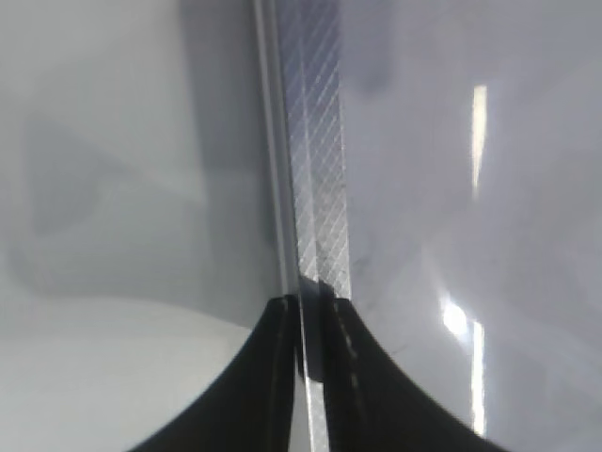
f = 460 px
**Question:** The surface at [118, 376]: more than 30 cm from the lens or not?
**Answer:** nope

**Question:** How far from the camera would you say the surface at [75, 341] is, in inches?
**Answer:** Somewhere near 4.7 in.

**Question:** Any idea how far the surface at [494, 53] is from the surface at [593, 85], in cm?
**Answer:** That's roughly 3.9 cm.

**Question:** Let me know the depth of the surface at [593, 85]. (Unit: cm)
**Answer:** That's 14.3 cm.

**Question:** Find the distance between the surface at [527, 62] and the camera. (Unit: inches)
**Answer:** About 5.2 in from the camera.

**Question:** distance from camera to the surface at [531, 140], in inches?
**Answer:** About 5.5 in from the camera.

